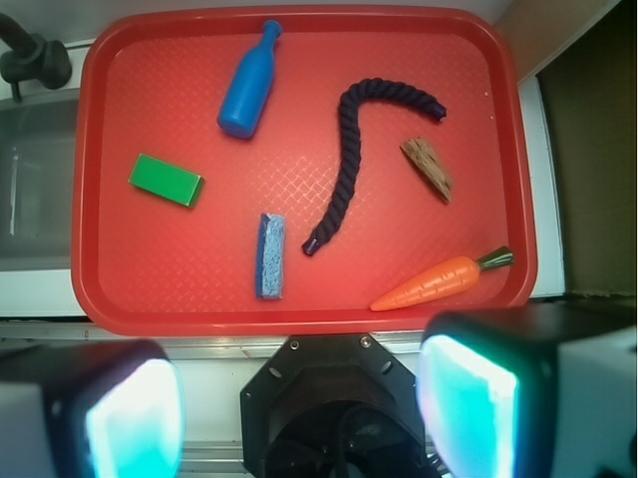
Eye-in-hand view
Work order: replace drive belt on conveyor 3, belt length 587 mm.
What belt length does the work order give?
The work order gives a belt length of 587 mm.
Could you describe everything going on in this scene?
A red tray holds a handful of small, spread-out items, including a bottle, a green block, a sponge-like blue piece, a dark rope, a piece of wood and a carrot. Part of a sink and tap can be seen at the left, and a brown surface is at the right. Dark gripper parts with glowing, bluish-white patches show along the bottom.
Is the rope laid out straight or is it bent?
The rope is bent into a hook-like curve.
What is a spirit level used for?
A spirit level is used to check whether a surface is perfectly horizontal or vertical.
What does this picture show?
It shows a view from above of a red tray with several small objects scattered on it, with parts of a gripper at the bottom edge.
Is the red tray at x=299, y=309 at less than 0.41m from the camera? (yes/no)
Yes
